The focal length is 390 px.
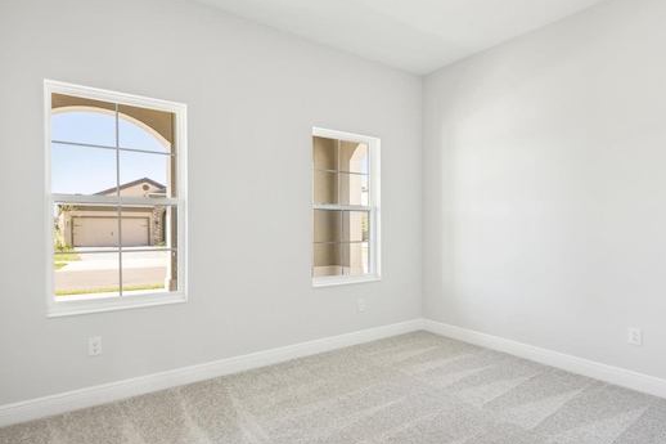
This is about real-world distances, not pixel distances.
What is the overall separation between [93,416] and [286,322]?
152 centimetres

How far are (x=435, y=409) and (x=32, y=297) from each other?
2.62m

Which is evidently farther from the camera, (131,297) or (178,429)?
(131,297)

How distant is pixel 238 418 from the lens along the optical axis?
2.42 meters

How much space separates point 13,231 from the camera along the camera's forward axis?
7.88 feet

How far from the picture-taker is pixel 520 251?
3.55 meters

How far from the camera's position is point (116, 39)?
2730 millimetres

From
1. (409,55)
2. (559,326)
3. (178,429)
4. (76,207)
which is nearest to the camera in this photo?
(178,429)

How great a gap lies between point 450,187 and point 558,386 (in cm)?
212

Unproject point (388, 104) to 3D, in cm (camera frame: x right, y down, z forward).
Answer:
(60, -125, 422)

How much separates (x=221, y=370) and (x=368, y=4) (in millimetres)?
3083

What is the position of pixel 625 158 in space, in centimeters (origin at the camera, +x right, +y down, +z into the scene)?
(216, -46, 287)

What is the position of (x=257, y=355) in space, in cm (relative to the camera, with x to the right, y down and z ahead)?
(-63, 113, 329)

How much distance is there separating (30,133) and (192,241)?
119cm

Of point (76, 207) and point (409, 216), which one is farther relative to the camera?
point (409, 216)

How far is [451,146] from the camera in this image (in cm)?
418

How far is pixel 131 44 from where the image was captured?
110 inches

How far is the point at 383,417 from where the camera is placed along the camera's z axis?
241 cm

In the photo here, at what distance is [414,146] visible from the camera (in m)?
4.45

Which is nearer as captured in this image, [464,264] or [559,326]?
[559,326]

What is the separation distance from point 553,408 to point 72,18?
4005 mm

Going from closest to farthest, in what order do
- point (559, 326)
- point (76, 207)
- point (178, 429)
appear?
point (178, 429) < point (76, 207) < point (559, 326)

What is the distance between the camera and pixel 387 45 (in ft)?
12.3
